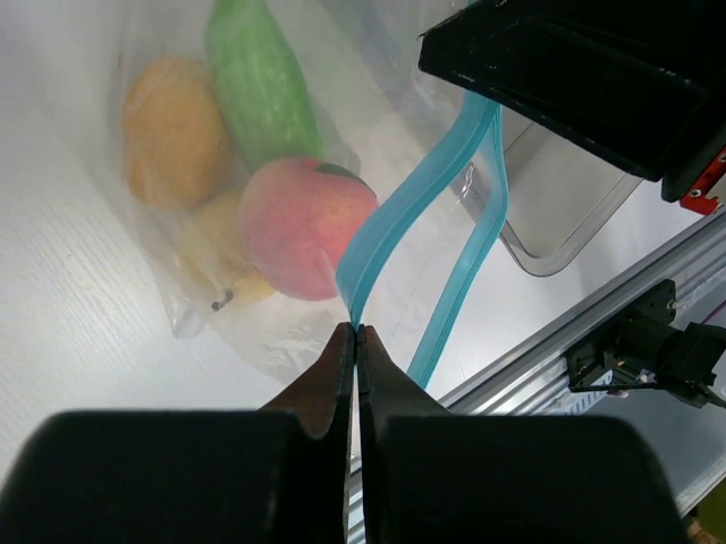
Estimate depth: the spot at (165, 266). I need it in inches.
12.6 inches
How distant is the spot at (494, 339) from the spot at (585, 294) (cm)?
14.4 centimetres
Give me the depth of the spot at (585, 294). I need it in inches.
21.2 inches
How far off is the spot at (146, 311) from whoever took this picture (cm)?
32.4 centimetres
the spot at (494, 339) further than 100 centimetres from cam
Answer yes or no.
no
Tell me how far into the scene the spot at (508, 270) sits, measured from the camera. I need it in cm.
47.1 centimetres
